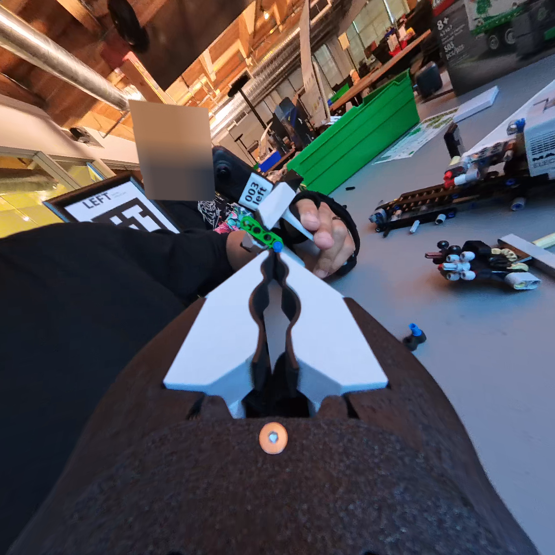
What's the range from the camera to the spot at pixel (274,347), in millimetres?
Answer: 271 millimetres
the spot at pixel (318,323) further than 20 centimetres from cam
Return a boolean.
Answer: False
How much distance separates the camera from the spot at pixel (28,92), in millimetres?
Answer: 2897 millimetres
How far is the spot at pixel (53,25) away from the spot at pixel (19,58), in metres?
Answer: 0.535 metres
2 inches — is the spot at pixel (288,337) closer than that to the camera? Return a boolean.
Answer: False
